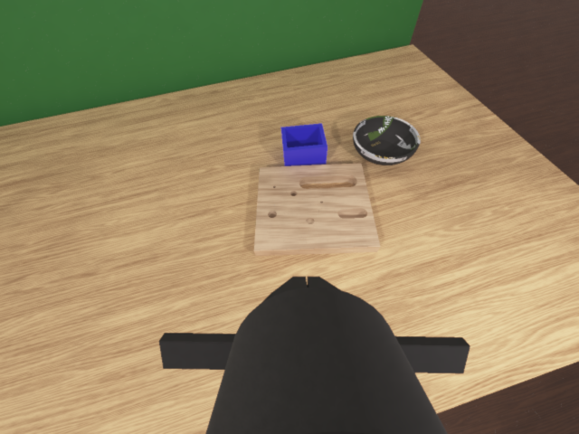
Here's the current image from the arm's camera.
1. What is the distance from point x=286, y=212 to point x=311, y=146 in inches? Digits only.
5.5
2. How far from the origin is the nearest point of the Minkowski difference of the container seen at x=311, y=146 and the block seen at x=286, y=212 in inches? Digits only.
0.3
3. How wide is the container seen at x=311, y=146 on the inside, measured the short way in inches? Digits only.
2.1
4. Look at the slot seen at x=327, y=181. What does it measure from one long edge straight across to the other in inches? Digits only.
1.1
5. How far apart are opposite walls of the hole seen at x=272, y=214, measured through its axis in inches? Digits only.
0.6
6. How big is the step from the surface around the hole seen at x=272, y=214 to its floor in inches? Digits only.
0.5
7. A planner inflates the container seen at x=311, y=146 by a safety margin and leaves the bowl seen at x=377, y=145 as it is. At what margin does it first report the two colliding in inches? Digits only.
2.2
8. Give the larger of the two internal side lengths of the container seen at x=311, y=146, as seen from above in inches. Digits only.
2.7
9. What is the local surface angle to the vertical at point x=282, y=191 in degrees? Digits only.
90
